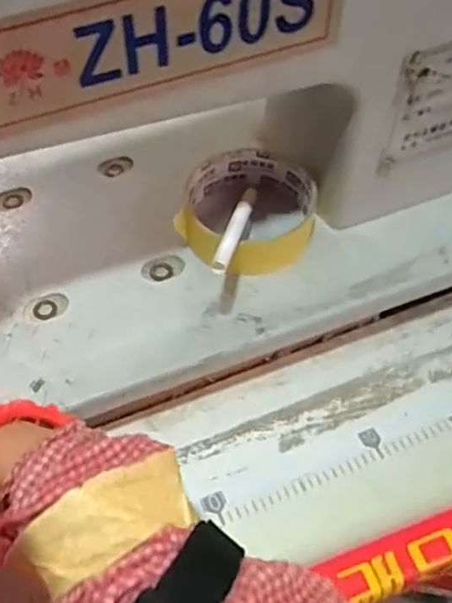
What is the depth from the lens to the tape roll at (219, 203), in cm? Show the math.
Opposite edges: (173, 217), (315, 217)
Real span across the line of sight ~ 8.9 cm
Apparent span = 315 - 173 = 142 px
Focal length ~ 620 px
Distance from the camera = focal length * real span / apparent span = 620 * 8.9 / 142 = 38.9 cm
